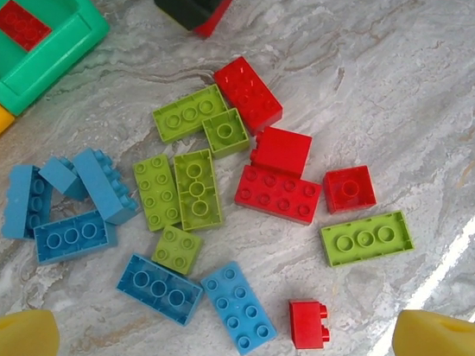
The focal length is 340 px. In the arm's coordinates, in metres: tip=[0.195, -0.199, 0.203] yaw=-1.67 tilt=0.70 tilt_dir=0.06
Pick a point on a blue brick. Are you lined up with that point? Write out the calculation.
Blue brick: at (248, 326)
Where the gripper would land if lowered straight down: (255, 302)
Offset right in the picture ≈ -0.005 m
Offset up in the picture ≈ -0.018 m
Picture right, in the arm's axes = (cos(yaw), sin(yaw)) = (cos(-1.67), sin(-1.67)) = (-0.099, -0.995)
Picture up, in the arm's axes = (-sin(yaw), cos(yaw)) = (0.995, -0.099)
Move = offset right · picture right + offset up · picture up = -0.005 · (-0.099, -0.995) + (-0.018) · (0.995, -0.099) = (-0.017, 0.007) m
Target = tip + move = (0.195, -0.199) + (-0.017, 0.007) = (0.178, -0.192) m
Distance to move = √((-0.017)² + 0.007²) = 0.018 m
Lined up (within 0.02 m)? 0.018 < 0.02, so yes
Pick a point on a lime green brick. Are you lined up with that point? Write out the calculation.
Lime green brick: at (376, 236)
Where the gripper would land if lowered straight down: (255, 302)
Offset right in the picture ≈ 0.097 m
Offset up in the picture ≈ 0.049 m
Picture right, in the arm's axes = (cos(yaw), sin(yaw)) = (cos(-1.67), sin(-1.67)) = (-0.099, -0.995)
Picture up, in the arm's axes = (-sin(yaw), cos(yaw)) = (0.995, -0.099)
Move = offset right · picture right + offset up · picture up = 0.097 · (-0.099, -0.995) + 0.049 · (0.995, -0.099) = (0.039, -0.101) m
Target = tip + move = (0.195, -0.199) + (0.039, -0.101) = (0.234, -0.300) m
Distance to move = √(0.039² + (-0.101)²) = 0.108 m
Lined up (within 0.02 m)? 0.108 ≥ 0.02, so no
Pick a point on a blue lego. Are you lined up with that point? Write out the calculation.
Blue lego: at (29, 192)
Where the gripper would land if lowered straight down: (255, 302)
Offset right in the picture ≈ -0.188 m
Offset up in the picture ≈ 0.089 m
Picture right, in the arm's axes = (cos(yaw), sin(yaw)) = (cos(-1.67), sin(-1.67)) = (-0.099, -0.995)
Picture up, in the arm's axes = (-sin(yaw), cos(yaw)) = (0.995, -0.099)
Move = offset right · picture right + offset up · picture up = -0.188 · (-0.099, -0.995) + 0.089 · (0.995, -0.099) = (0.107, 0.178) m
Target = tip + move = (0.195, -0.199) + (0.107, 0.178) = (0.302, -0.021) m
Distance to move = √(0.107² + 0.178²) = 0.208 m
Lined up (within 0.02 m)? 0.208 ≥ 0.02, so no
